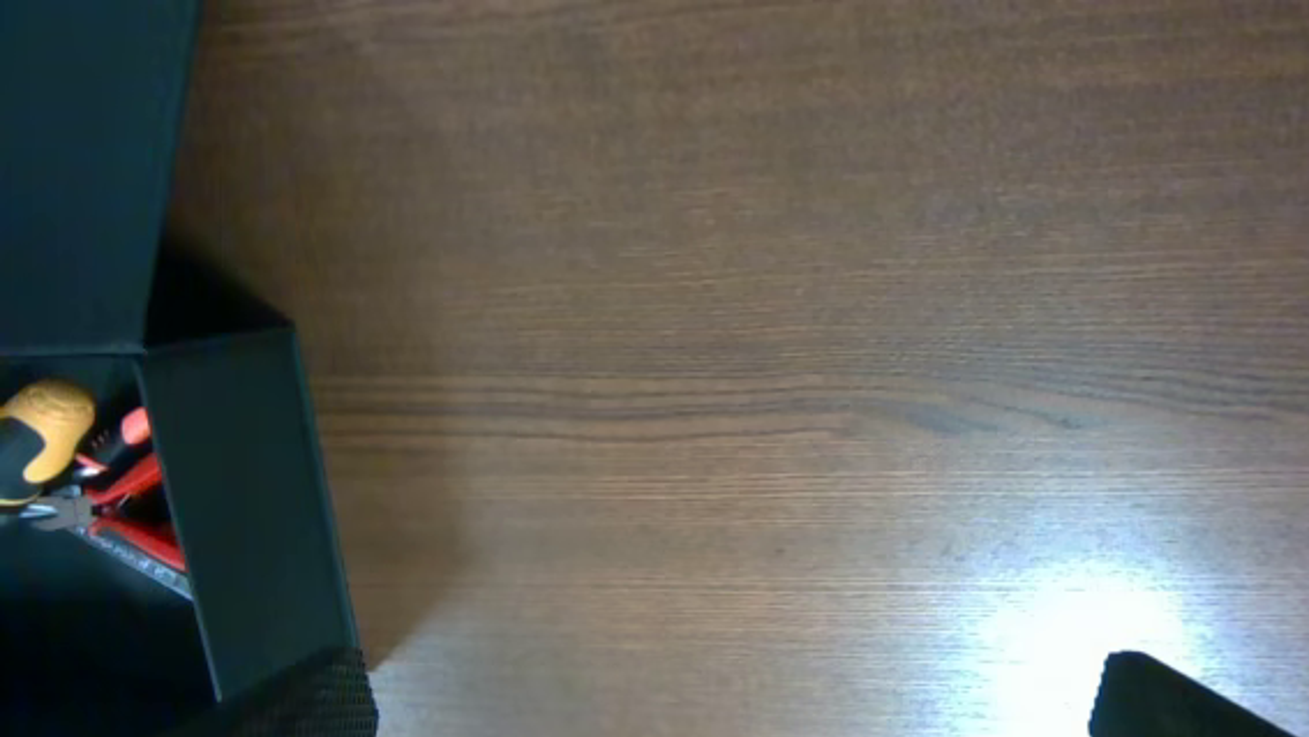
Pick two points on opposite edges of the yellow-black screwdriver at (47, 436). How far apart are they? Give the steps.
True size ~ 4.5 cm
Endpoints: (47, 380), (47, 481)
Size in the image = 481 - 380 = 101 px
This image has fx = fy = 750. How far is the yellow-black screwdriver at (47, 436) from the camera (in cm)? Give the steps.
Distance from the camera = focal length * true size / size in the image = 750 * 4.5 / 101 = 33.4 cm
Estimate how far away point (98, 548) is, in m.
0.370
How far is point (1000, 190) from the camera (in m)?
0.297
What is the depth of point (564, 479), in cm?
34.2
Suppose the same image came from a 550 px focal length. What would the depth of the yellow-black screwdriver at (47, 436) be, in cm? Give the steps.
Distance from the camera = focal length * true size / size in the image = 550 * 4.5 / 101 = 24.5 cm
